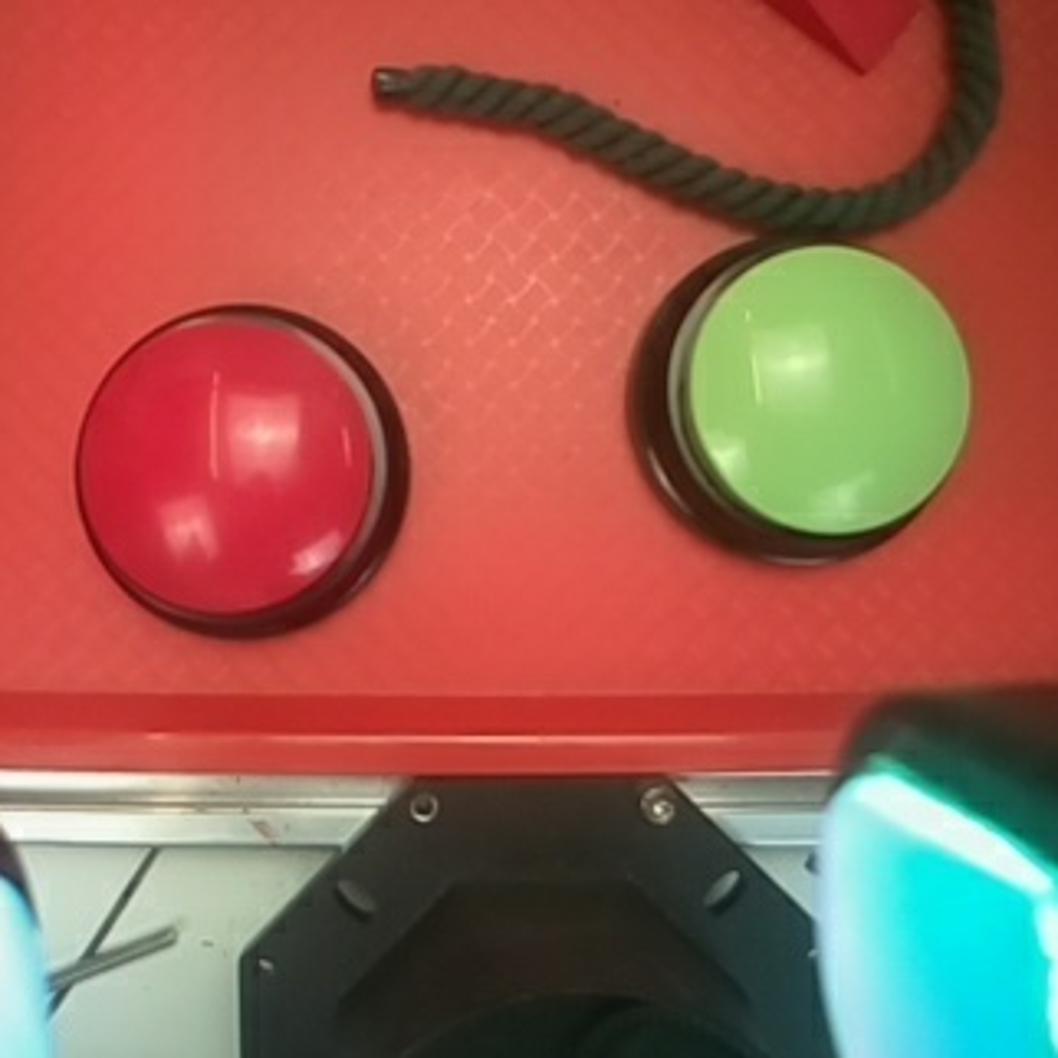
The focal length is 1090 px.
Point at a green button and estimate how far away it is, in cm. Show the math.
Pixel: (829, 376)
Endpoints: (828, 244), (828, 533)
Size in the image = 533 - 244 = 289 px
Actual size: about 7.3 cm
Distance from the camera = focal length * actual size / size in the image = 1090 * 7.3 / 289 = 27.5 cm
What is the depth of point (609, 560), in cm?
29.7
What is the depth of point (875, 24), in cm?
30.3
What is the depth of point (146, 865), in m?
0.304
